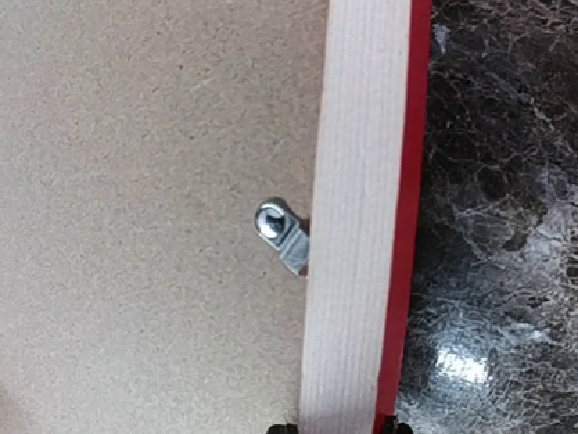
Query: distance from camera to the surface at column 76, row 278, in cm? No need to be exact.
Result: That's 14 cm.
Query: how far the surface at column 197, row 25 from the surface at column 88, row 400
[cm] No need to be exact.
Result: Looks like 12 cm.
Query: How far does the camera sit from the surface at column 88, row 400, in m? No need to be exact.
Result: The camera is 0.14 m from the surface at column 88, row 400.
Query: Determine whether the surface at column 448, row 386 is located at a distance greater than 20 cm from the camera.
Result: No
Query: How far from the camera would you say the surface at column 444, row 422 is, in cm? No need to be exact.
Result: The camera is 16 cm from the surface at column 444, row 422.
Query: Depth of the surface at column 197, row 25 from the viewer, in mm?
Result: Its depth is about 116 mm.
